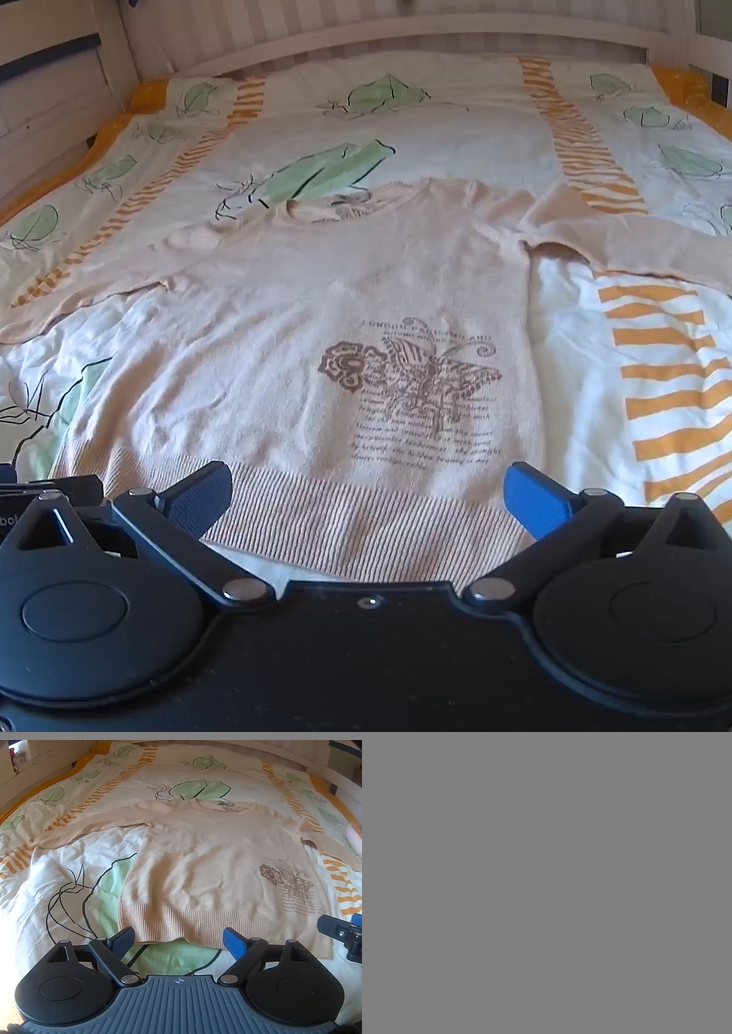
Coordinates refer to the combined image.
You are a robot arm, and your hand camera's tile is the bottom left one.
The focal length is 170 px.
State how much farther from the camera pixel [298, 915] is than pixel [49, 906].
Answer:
My estimate is 5.0cm.
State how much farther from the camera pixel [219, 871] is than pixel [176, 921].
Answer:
My estimate is 6.3cm.
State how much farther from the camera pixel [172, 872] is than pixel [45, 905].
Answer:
My estimate is 11.1cm.
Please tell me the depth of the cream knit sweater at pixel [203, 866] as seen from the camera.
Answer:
About 29.0cm.
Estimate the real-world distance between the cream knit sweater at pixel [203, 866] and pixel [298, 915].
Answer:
approx 18.5cm
